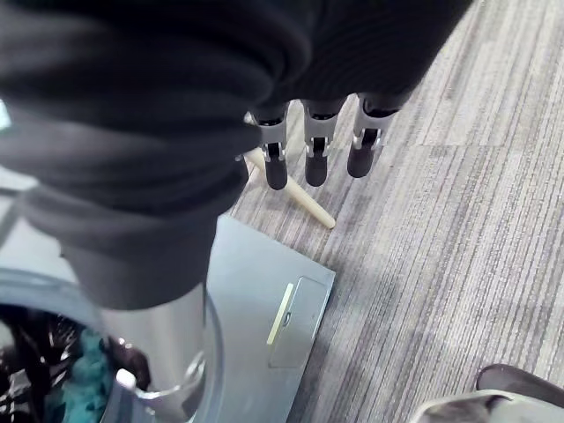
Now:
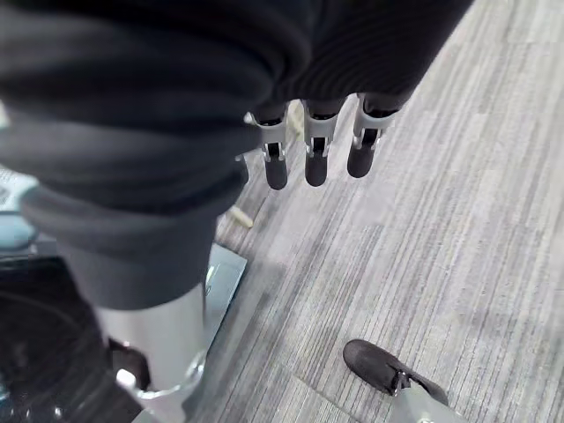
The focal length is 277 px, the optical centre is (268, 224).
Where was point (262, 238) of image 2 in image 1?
[353, 241]
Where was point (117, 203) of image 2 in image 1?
on the gripper
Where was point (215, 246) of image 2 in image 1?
[293, 252]
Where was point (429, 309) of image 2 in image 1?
out of view
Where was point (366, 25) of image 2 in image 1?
on the gripper
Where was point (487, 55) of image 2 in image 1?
out of view
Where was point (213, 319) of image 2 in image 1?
[295, 362]
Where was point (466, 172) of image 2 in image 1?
out of view
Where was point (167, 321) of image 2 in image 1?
on the gripper
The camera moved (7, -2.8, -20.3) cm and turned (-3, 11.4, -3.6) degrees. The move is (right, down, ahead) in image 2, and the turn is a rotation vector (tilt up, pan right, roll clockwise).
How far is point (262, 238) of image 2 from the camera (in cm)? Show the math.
In image 1: (353, 241)
Lens distortion: small
With the camera's turn undone = (353, 241) rotated by (3, -11.4, 3.6) degrees = (295, 229)
Disparity in x = 295 - 262 = 33 px
Pixels from centre = 295 - 268 = 27 px
Depth = (focal length * move right - pixels from centre * move ahead) / disparity = (277 * 7 - 27 * (-20.3)) / 33 = (1939 - (-548.1)) / 33 = 2487.1 / 33 = 75.4 cm
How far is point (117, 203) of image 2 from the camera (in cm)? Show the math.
In image 1: it moves with the camera, so can't triangulate
Depth by eye ~ 5.3 cm
